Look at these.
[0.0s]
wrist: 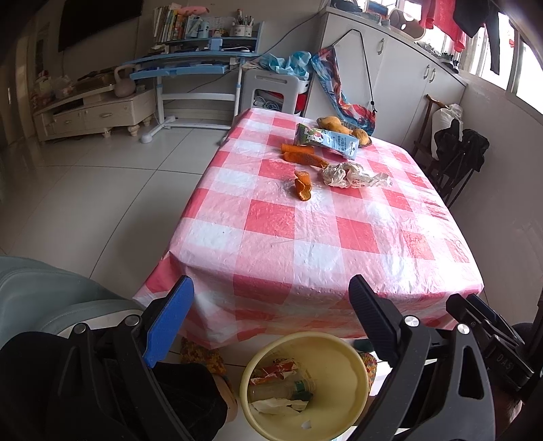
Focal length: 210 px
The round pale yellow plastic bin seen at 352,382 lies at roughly 28cm from the camera.
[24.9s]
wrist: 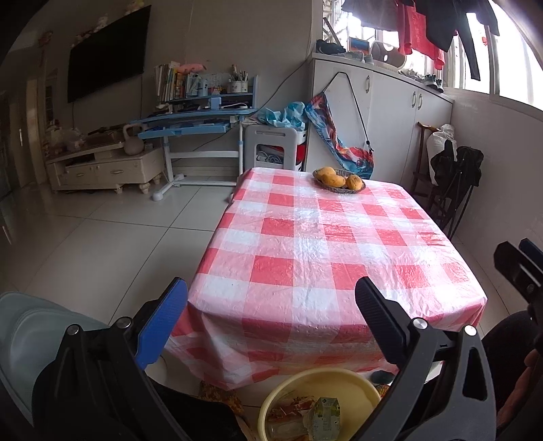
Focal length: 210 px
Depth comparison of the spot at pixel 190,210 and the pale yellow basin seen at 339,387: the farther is the spot at pixel 190,210.
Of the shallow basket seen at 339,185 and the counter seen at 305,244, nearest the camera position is the counter.
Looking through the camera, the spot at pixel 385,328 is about 7cm away.
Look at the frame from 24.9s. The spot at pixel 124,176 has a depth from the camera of 131cm.
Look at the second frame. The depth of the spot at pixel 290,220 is 40cm.
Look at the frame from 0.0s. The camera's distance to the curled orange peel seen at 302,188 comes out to 27cm.
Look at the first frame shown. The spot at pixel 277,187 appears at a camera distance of 29cm.
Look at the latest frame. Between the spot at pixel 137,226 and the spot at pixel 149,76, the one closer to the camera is the spot at pixel 137,226.
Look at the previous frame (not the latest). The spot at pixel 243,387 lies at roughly 24cm from the camera.
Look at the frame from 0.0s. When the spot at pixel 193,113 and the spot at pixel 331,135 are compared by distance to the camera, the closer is the spot at pixel 331,135.
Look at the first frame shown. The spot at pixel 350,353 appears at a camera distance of 29cm.
